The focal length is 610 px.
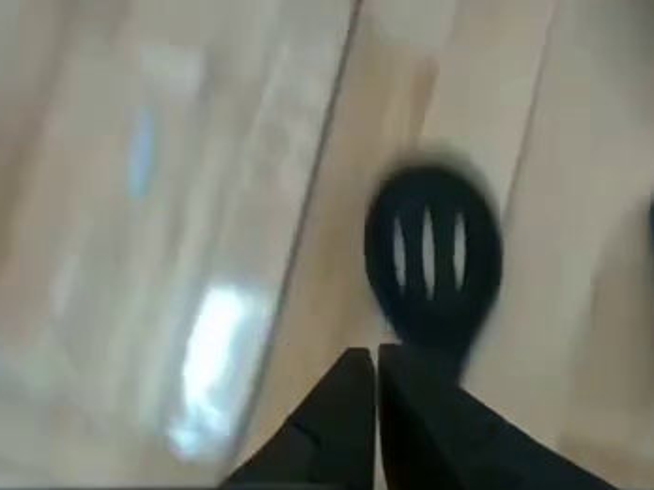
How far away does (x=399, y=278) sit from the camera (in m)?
0.256

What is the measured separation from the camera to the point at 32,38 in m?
0.304

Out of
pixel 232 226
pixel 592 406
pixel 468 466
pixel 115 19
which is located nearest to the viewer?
pixel 468 466

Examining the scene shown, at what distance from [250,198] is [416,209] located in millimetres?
75

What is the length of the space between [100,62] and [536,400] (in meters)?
0.254

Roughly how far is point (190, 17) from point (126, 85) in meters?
0.045

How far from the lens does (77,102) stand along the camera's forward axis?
0.966ft

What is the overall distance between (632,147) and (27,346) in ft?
0.930

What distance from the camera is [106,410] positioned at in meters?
0.264

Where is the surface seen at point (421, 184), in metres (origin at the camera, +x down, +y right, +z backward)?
(-0.025, 0.039, -0.256)

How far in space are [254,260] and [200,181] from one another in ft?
0.149

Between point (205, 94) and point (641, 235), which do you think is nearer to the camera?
point (641, 235)

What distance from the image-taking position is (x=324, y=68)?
0.939 ft

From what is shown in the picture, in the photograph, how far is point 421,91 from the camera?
0.279 meters

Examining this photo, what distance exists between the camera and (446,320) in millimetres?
248

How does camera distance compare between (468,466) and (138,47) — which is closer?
(468,466)

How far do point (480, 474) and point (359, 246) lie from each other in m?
0.208

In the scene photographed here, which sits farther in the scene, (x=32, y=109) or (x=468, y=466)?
(x=32, y=109)

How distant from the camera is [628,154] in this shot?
0.265 metres

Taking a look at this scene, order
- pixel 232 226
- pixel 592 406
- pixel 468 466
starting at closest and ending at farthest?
pixel 468 466, pixel 592 406, pixel 232 226

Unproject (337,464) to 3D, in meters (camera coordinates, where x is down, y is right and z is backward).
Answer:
(0.023, 0.001, -0.063)

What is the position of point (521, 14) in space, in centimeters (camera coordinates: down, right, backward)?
(-10.6, 8.9, -28.2)

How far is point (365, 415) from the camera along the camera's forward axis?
7.6 centimetres
